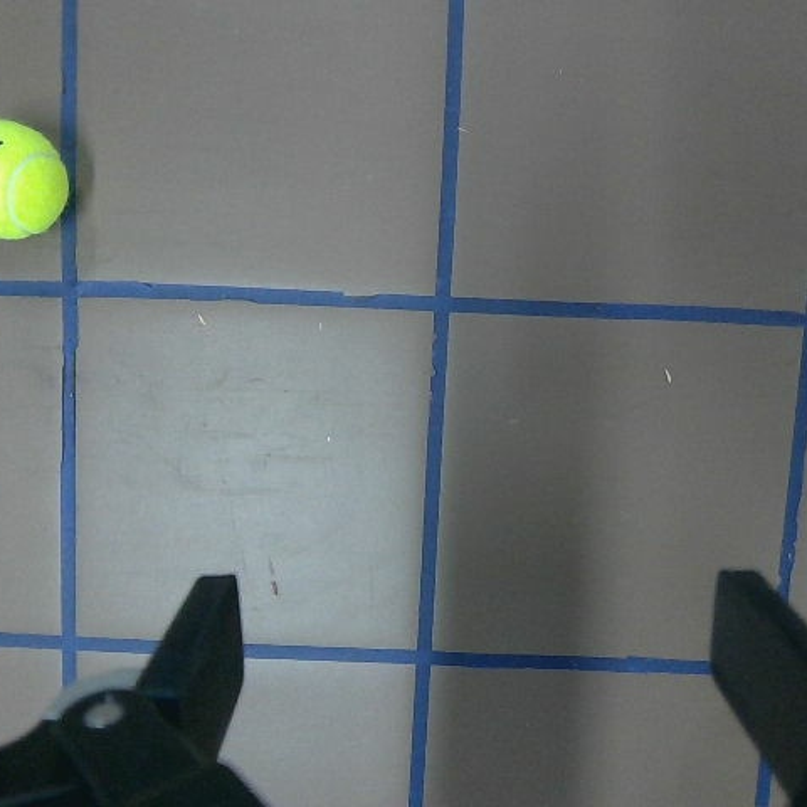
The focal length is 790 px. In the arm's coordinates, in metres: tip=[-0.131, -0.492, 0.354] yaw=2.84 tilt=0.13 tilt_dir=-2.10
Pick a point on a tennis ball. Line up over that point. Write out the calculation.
Tennis ball: at (4, 175)
Spot straight below the gripper: (434, 415)
Offset right in the image: about -0.240 m
Offset up in the image: about 0.146 m
Image right, in the arm's axes = (cos(yaw), sin(yaw)) = (cos(2.84), sin(2.84)) = (-0.955, 0.297)
Image up, in the arm's axes = (-sin(yaw), cos(yaw)) = (-0.297, -0.955)
Move = offset right * image right + offset up * image up = -0.240 * (-0.955, 0.297) + 0.146 * (-0.297, -0.955) = (0.186, -0.211) m
Target = tip + move = (-0.131, -0.492) + (0.186, -0.211) = (0.055, -0.703) m
Distance to move = sqrt(0.186^2 + (-0.211)^2) = 0.281 m
Lined up before moving (within 0.02 m)? 0.281 >= 0.02, so no
